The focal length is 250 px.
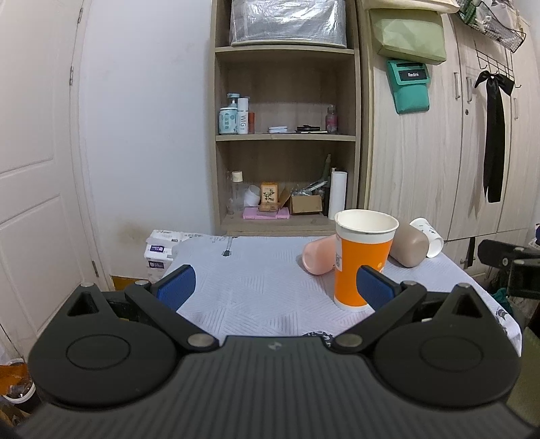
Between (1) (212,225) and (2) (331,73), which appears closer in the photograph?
(2) (331,73)

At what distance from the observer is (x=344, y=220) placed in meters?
0.347

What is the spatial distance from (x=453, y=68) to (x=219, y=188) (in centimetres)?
97.4

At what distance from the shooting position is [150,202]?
3.946 ft

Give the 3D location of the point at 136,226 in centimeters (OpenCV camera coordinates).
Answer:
(-75.5, 10.9, 124.0)

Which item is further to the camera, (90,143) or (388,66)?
(90,143)

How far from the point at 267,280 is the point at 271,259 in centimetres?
7.4

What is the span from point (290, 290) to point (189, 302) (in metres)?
0.162

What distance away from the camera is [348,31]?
68.9 cm

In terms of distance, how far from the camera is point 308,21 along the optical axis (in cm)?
64.7

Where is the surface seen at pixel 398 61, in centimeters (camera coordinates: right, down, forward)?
(38.6, -44.5, 60.7)

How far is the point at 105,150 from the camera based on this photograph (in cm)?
110.5

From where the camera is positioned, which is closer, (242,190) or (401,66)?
(401,66)

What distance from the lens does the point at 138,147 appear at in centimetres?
111.6

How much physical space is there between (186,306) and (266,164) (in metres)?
0.819

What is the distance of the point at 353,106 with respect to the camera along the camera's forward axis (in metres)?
0.770

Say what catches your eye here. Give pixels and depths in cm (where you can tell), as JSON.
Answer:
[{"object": "brown cup", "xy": [408, 245], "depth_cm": 42.2}, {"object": "orange paper cup", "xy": [361, 263]}, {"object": "white patterned cloth", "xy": [253, 277], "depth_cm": 42.7}, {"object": "door", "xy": [34, 169]}, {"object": "pink cup", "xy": [317, 258], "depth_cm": 41.8}, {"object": "white patterned paper cup", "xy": [429, 236], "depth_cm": 46.4}]

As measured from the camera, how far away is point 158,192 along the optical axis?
1188 mm
